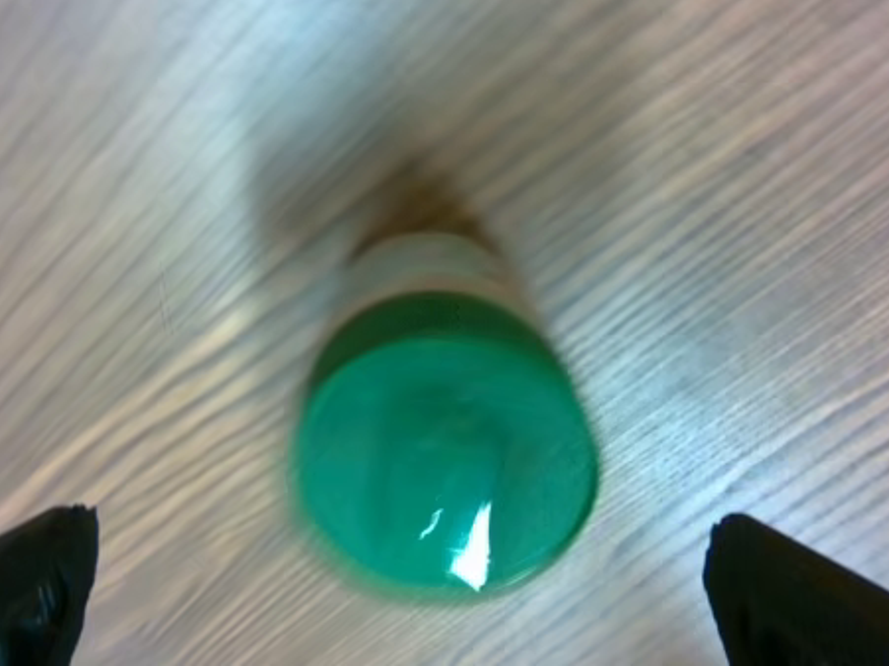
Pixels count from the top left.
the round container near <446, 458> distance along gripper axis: 3 centimeters.
